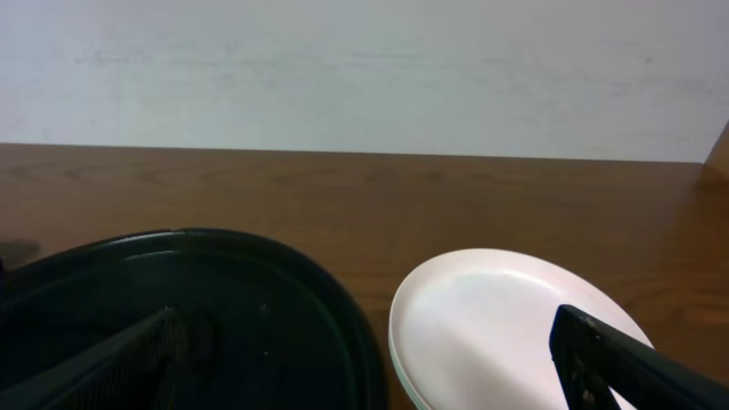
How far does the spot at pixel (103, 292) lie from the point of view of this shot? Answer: Somewhere near 0.329 m.
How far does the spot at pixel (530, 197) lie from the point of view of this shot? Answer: Somewhere near 0.509 m.
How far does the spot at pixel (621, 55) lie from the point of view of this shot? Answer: Somewhere near 0.536 m.
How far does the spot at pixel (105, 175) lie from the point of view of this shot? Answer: Somewhere near 0.533 m.
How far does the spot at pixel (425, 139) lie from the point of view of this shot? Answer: Somewhere near 0.611 m.
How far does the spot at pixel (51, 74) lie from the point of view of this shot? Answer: Somewhere near 0.569 m.
